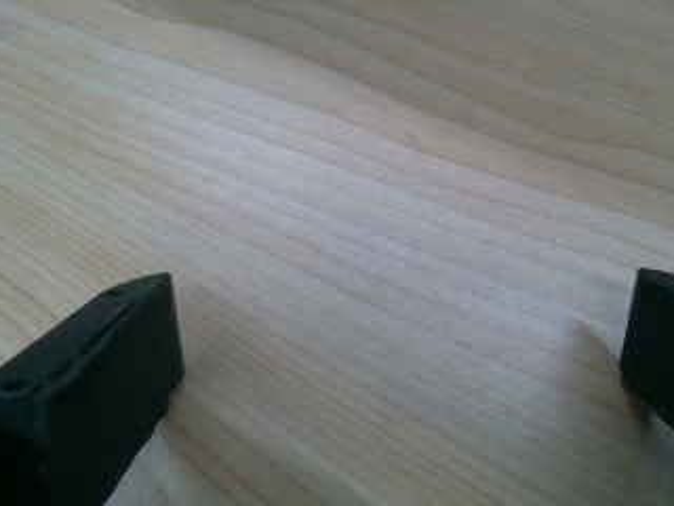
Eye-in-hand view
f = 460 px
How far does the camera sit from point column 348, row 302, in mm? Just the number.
104
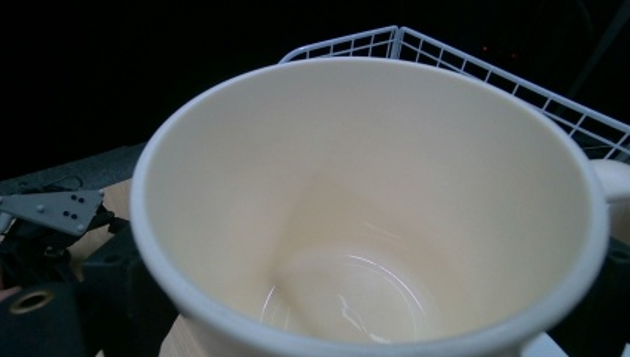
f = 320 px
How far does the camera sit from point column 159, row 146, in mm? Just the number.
76
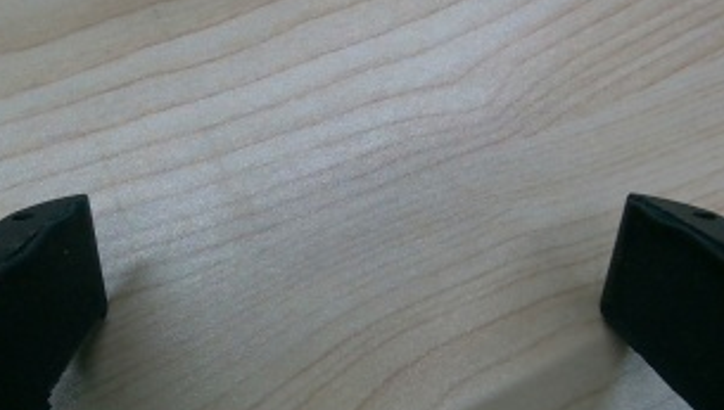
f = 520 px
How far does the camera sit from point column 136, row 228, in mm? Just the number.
103
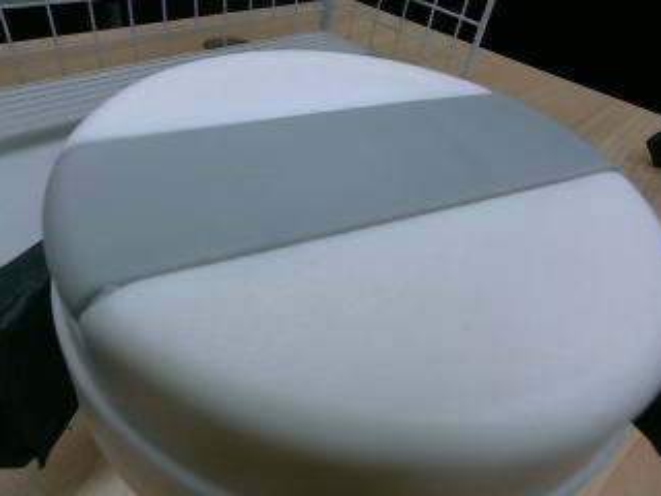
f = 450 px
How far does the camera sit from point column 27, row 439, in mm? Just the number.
65
